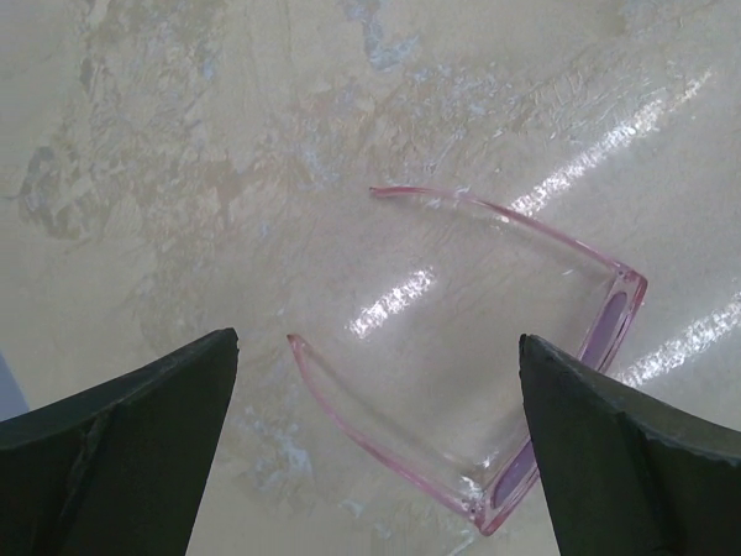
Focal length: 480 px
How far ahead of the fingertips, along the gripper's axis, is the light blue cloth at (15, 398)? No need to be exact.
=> 0.08 m
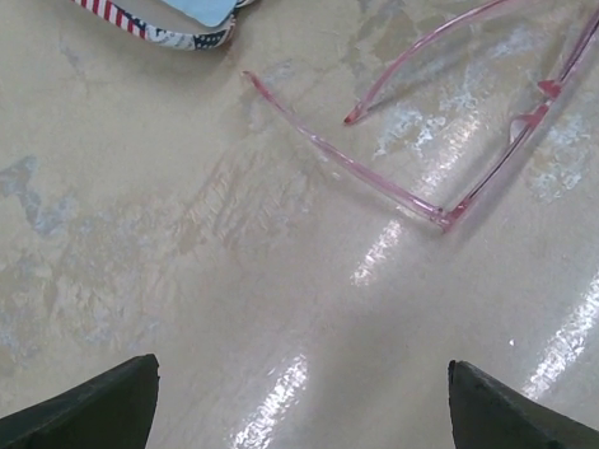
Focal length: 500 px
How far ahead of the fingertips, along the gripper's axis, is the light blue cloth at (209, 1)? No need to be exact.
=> 0.23 m
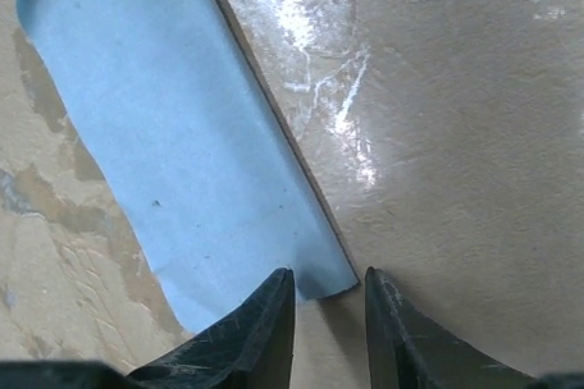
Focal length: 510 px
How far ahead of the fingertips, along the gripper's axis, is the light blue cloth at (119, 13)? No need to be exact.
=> 0.07 m
